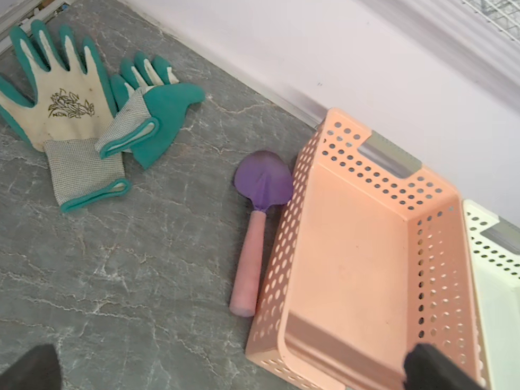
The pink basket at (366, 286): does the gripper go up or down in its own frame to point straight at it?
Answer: Down.
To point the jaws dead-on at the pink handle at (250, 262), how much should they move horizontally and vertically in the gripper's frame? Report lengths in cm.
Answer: Right 2.7 cm, then down 16.3 cm.
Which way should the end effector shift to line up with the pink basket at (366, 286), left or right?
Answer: Right.
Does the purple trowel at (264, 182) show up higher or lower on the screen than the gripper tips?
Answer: Higher.
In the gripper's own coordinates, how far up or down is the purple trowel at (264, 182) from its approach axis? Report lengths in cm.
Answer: Down 12.4 cm.
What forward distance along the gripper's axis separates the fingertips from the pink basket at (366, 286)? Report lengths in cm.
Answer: About 26.5 cm.
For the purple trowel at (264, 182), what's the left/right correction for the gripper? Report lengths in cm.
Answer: Right 4.8 cm.
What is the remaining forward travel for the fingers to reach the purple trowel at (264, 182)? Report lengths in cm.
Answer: About 30.9 cm.
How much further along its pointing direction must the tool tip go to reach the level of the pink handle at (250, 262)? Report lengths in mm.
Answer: About 223 mm.
